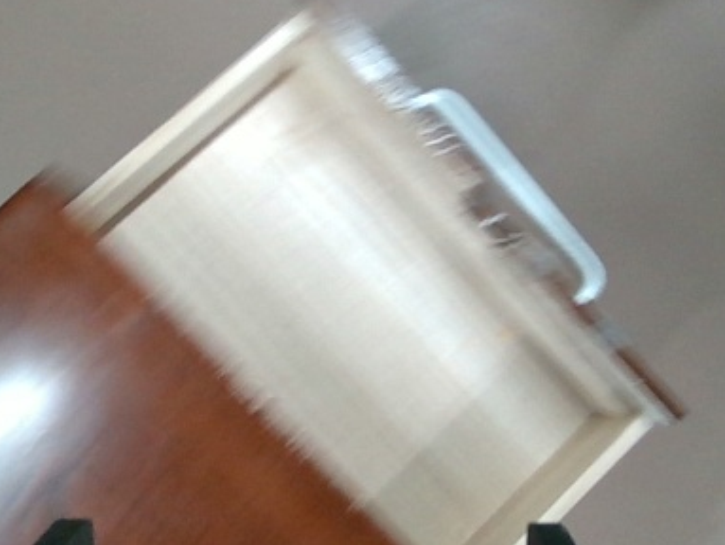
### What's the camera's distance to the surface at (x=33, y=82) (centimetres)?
It's 56.2 cm away.

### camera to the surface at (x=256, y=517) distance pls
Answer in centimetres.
36.5 cm, roughly.

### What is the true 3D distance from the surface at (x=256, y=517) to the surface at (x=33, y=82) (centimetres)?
39.0 cm or so.

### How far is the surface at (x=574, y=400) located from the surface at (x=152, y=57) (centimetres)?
They're about 40.4 cm apart.

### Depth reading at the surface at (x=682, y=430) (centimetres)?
It's about 61.5 cm away.

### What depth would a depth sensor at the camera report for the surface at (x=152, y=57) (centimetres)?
Estimated at 57.2 cm.

